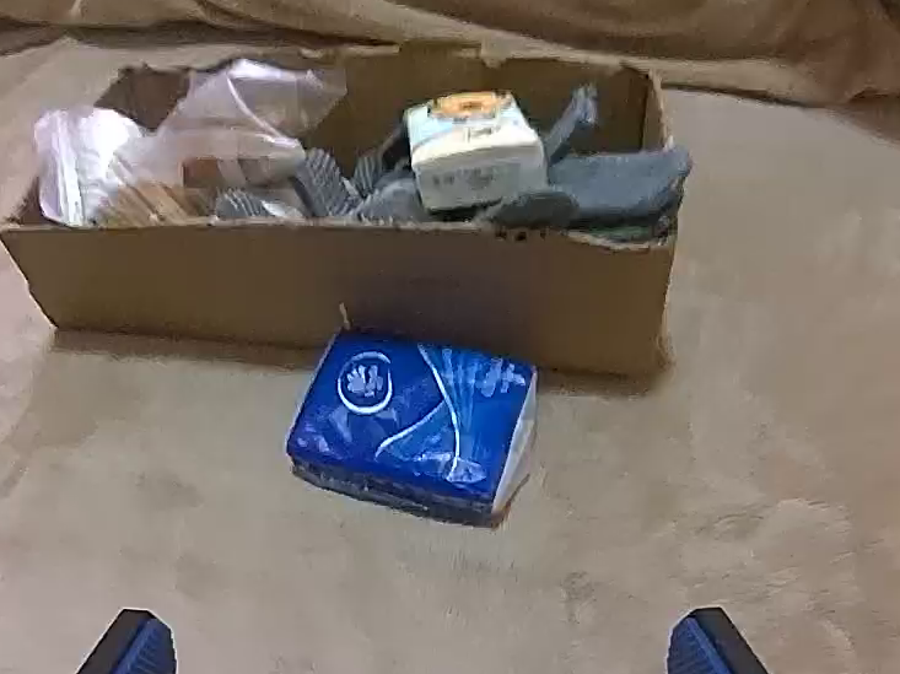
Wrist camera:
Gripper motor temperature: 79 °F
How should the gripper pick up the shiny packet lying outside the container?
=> Gently, by its sides, without crushing it.
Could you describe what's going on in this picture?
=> An open cardboard box filled with assorted items, including clear plastic and grey fabric, sits on a soft beige surface. A shiny blue packet lies in front of it. Two dark gripper tips poke in at the bottom corners.
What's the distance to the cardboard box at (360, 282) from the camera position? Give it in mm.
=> Around 254mm.
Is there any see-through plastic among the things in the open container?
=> Yes, on the left side.
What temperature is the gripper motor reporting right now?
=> 79 °F
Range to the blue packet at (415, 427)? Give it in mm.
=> Around 248mm.
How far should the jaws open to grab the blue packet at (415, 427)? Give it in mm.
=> Around 77mm.
